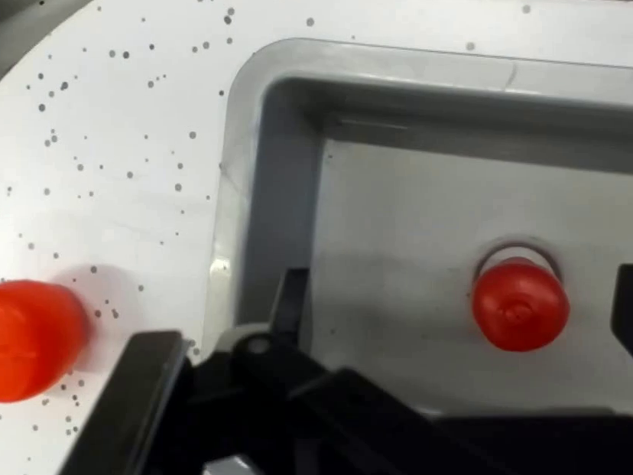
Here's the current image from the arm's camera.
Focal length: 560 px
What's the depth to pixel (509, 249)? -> Approx. 0.260 metres.
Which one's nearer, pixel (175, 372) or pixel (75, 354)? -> Pixel (175, 372).
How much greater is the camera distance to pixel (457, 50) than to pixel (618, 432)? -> Approx. 0.115 metres.
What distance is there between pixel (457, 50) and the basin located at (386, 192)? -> Approx. 0.090 metres.
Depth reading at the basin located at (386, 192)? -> Approx. 0.278 metres.
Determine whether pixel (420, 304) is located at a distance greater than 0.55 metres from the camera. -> No.
